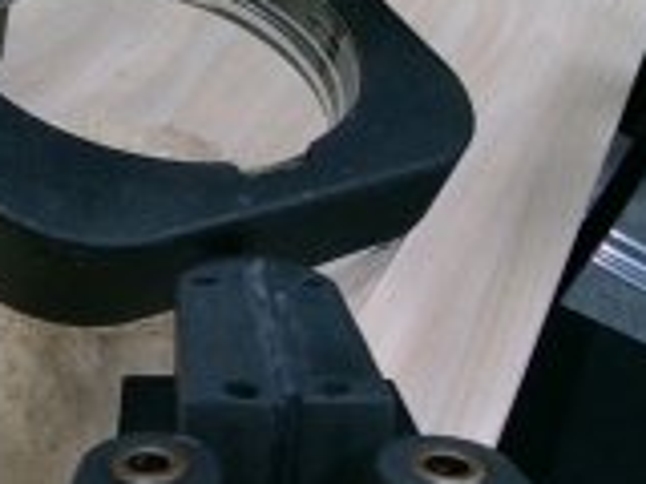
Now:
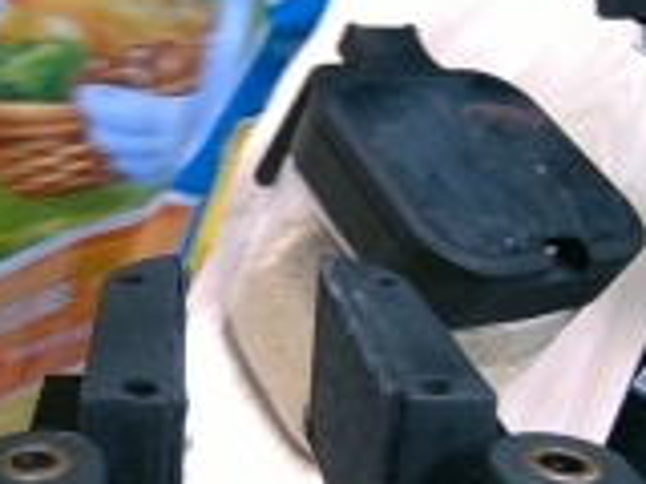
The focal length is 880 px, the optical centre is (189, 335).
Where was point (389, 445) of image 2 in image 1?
on the gripper
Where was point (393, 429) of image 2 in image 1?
on the gripper
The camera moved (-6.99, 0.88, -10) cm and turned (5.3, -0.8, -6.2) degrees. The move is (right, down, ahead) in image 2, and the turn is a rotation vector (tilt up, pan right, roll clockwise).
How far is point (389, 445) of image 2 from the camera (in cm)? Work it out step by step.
Same point in image 1: it moves with the camera, so can't triangulate
Estimated depth ≈ 8.0 cm
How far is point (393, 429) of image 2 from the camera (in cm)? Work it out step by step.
Same point in image 1: it moves with the camera, so can't triangulate
Estimated depth ≈ 7.9 cm
